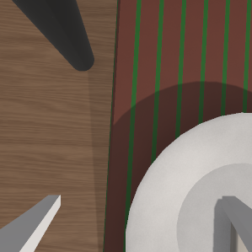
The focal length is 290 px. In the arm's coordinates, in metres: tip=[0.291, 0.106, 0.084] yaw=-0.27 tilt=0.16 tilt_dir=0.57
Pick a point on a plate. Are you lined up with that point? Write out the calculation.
Plate: at (199, 228)
Where the gripper would land: (131, 170)
Error right in the image ≈ 0.043 m
Error up in the image ≈ -0.037 m
Image right, in the arm's axes = (cos(yaw), sin(yaw)) = (cos(-0.27), sin(-0.27)) = (0.964, -0.267)
Image up, in the arm's axes = (-sin(yaw), cos(yaw)) = (0.267, 0.964)
Move = error right * image right + error up * image up = 0.043 * (0.964, -0.267) + (-0.037) * (0.267, 0.964) = (0.032, -0.047) m
Target = tip + move = (0.291, 0.106) + (0.032, -0.047) = (0.323, 0.059) m
Distance to move = sqrt(0.032^2 + (-0.047)^2) = 0.057 m
Lined up (within 0.02 m)? 0.057 >= 0.02, so no
